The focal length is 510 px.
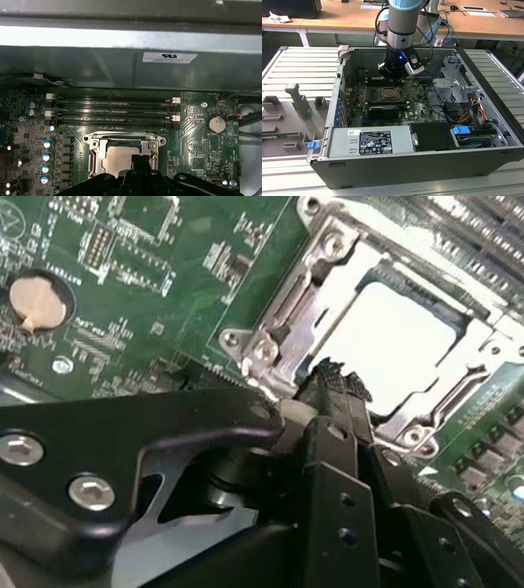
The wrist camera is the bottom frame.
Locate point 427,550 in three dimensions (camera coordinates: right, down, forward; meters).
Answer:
(0.029, 0.028, 0.085)

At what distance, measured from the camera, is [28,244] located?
182 millimetres

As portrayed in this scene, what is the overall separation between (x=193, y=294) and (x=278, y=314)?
1.26 inches

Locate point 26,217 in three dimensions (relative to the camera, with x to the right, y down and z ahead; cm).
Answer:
(-7.9, -5.8, 17.8)

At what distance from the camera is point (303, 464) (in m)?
0.105

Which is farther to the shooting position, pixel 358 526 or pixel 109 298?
pixel 109 298

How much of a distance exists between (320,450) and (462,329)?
0.312 ft

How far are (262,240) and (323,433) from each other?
0.085 metres

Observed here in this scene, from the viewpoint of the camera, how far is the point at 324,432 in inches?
4.54

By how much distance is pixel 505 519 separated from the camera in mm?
225

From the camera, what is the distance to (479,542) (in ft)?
0.336

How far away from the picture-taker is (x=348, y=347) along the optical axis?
0.180 metres

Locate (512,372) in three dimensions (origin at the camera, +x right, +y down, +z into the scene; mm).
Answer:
(95, -7, 186)

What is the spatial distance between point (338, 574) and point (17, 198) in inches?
6.49

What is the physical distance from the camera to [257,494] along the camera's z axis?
11.0 centimetres

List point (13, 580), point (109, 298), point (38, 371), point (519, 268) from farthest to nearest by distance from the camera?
point (38, 371) > point (109, 298) > point (519, 268) > point (13, 580)

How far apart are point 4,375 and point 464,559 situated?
0.189 m

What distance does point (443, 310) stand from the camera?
0.173 metres

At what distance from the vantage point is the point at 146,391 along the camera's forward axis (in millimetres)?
208

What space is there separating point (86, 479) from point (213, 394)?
0.039m

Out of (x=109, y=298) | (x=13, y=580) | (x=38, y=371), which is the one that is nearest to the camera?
(x=13, y=580)

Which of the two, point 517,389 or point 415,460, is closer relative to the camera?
point 517,389
